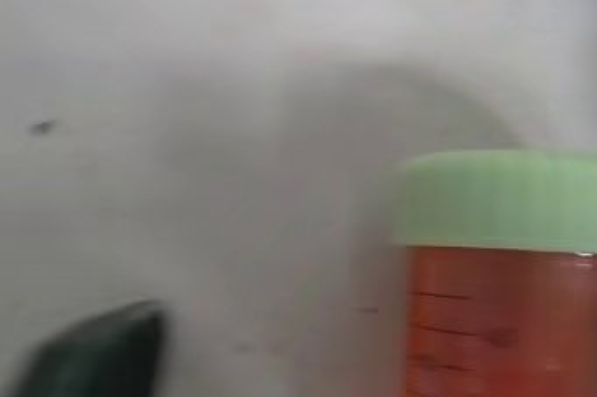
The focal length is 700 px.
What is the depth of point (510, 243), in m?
0.086
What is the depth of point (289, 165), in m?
0.107
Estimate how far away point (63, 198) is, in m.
0.102
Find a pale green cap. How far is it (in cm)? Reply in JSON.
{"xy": [545, 201], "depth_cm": 8.6}
